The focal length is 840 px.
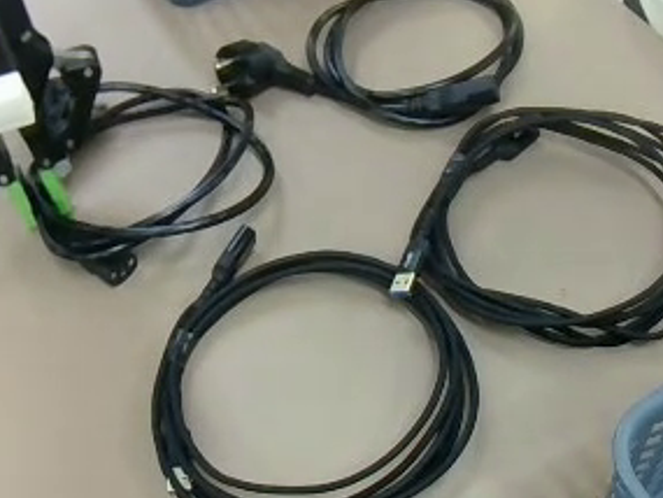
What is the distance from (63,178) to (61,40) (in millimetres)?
155

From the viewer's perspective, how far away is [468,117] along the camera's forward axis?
54.0 cm

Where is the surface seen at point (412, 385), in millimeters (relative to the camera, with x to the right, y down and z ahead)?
(42, 71, 433)

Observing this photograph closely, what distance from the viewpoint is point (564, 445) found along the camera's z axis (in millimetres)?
405

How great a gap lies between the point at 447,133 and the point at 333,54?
0.10 m

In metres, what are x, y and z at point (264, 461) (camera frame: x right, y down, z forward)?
(-0.035, 0.107, 0.415)

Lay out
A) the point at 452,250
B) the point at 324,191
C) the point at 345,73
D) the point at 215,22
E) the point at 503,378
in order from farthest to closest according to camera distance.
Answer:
the point at 215,22 > the point at 345,73 > the point at 324,191 > the point at 452,250 > the point at 503,378

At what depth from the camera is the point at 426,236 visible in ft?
1.53

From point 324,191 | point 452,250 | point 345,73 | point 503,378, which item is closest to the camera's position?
point 503,378

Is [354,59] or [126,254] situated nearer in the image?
[126,254]

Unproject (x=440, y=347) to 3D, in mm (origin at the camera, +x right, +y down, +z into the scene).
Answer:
(56, 51, 430)

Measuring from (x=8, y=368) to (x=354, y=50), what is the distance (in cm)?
32.2

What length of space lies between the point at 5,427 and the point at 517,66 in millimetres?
407

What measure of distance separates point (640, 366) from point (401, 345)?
130 millimetres

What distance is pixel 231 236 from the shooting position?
504 millimetres

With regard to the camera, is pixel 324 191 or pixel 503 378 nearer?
pixel 503 378

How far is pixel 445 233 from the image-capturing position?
0.47 metres

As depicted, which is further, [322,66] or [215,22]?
[215,22]

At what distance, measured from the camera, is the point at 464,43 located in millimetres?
591

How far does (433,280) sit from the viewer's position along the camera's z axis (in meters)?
0.46

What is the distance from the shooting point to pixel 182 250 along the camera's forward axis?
0.50 meters

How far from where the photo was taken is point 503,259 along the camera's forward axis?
1.558 ft

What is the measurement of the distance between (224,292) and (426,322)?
113mm
